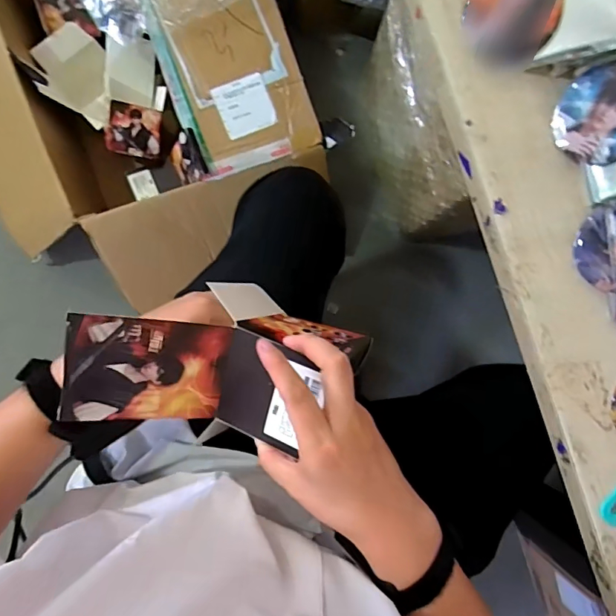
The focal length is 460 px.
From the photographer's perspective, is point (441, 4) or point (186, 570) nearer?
point (186, 570)

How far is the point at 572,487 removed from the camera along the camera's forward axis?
0.391 m

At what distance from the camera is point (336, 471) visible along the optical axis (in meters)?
0.329

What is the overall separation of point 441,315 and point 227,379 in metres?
0.799

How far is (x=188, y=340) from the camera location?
0.371 metres

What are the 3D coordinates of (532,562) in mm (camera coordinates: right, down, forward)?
(550, 625, 1072)

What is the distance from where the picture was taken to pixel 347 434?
330mm

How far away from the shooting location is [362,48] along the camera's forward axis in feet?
3.644

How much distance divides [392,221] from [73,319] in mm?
865

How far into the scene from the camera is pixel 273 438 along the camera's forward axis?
1.254ft

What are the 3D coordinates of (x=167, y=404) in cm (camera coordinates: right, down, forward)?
(-11.6, 8.0, 38.2)

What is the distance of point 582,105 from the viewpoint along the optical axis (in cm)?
37.0

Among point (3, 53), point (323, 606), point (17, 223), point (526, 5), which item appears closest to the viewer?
point (323, 606)

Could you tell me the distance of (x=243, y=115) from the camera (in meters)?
0.890

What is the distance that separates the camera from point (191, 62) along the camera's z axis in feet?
2.909

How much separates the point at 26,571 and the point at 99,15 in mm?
964

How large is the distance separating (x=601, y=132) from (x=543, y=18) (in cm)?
9.9

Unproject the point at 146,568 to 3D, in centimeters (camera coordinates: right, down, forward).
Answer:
(-9.7, 15.7, 27.4)

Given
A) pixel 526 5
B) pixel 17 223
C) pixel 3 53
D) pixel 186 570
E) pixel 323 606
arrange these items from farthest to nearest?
pixel 17 223 → pixel 3 53 → pixel 526 5 → pixel 323 606 → pixel 186 570

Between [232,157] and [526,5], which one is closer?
[526,5]

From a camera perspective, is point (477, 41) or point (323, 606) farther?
point (477, 41)

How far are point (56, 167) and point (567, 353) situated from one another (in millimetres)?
902

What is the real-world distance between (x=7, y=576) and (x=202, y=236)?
735 millimetres
